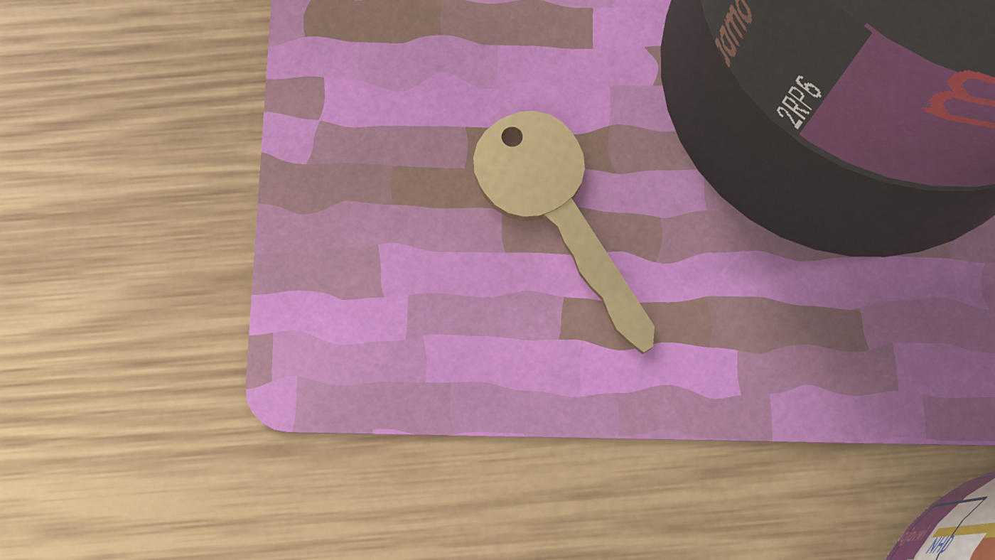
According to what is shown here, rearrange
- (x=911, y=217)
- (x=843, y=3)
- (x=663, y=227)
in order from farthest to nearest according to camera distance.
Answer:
(x=663, y=227) → (x=911, y=217) → (x=843, y=3)

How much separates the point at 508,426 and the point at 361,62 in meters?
0.075

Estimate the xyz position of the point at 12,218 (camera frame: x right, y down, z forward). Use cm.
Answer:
(-9.0, -1.1, 22.5)

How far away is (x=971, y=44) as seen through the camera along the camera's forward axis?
0.142m

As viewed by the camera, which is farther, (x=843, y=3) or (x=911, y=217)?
(x=911, y=217)

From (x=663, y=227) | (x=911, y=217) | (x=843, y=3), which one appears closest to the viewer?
(x=843, y=3)

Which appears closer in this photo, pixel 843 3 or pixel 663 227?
pixel 843 3

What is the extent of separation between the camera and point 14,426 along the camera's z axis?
0.710 ft

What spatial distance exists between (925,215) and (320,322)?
10.6 cm

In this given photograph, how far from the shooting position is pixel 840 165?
0.186 meters

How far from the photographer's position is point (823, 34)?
159mm

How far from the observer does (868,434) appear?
0.712 feet

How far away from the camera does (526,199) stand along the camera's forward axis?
0.223 m

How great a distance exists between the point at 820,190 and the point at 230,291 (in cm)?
10.6

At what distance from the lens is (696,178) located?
228 millimetres

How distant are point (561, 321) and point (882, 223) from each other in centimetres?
5.8

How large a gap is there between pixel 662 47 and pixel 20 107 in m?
0.123

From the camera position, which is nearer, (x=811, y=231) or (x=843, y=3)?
(x=843, y=3)

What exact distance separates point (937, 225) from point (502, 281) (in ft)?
0.251

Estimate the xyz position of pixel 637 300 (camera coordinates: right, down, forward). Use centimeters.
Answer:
(2.5, 0.4, 22.0)

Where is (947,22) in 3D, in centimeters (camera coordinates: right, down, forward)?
(5.2, -3.0, 14.0)

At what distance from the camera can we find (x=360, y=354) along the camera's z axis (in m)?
0.219

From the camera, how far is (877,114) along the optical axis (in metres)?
0.167
